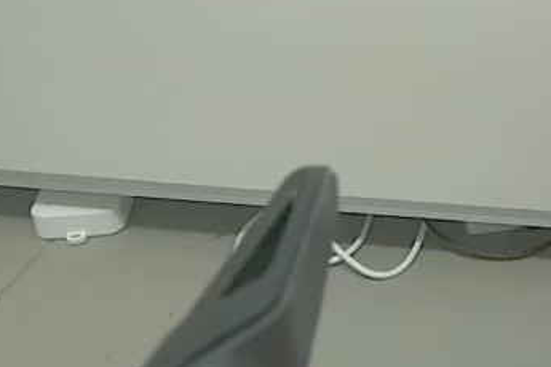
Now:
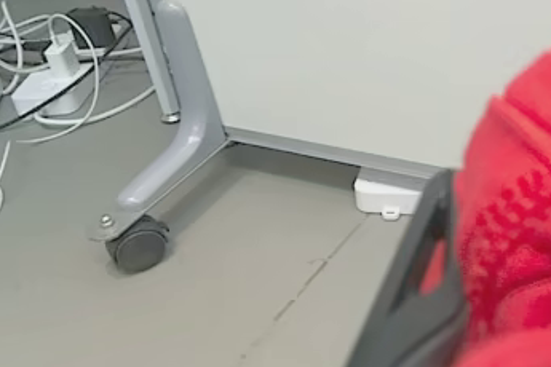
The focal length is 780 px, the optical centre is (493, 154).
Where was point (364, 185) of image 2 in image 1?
[43, 210]
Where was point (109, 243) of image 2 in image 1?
out of view
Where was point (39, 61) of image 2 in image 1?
out of view
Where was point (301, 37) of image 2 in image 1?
out of view
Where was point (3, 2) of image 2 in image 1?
out of view
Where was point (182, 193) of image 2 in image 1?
out of view
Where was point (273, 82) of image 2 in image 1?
out of view
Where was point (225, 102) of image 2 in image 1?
out of view
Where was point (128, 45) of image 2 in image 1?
out of view
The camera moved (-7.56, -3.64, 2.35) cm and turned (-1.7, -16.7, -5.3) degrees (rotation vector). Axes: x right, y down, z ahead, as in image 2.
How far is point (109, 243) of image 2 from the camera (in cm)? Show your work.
In image 1: out of view, so can't triangulate
Estimated depth ≈ 83.7 cm
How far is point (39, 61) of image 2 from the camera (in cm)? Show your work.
In image 1: out of view, so can't triangulate
Estimated depth ≈ 124.7 cm
